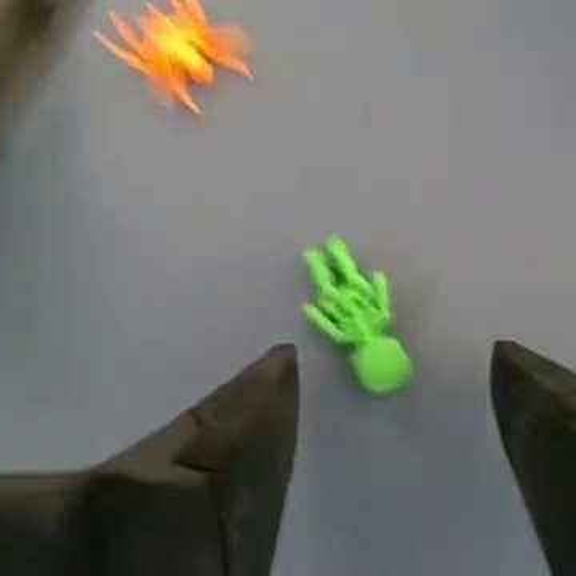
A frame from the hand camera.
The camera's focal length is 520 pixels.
**Scanning the image from right to left, is the orange trinket at <178, 44> passed before the small green trinket at <354, 314>?**
no

**Starting a slow downward pan at the top of the picture, which would a viewer see before the other: the orange trinket at <178, 44> or the small green trinket at <354, 314>?**
the orange trinket

**To push the orange trinket at <178, 44> closer to the small green trinket at <354, 314>, which way in the camera image should the gripper shove it, right or left?**
right

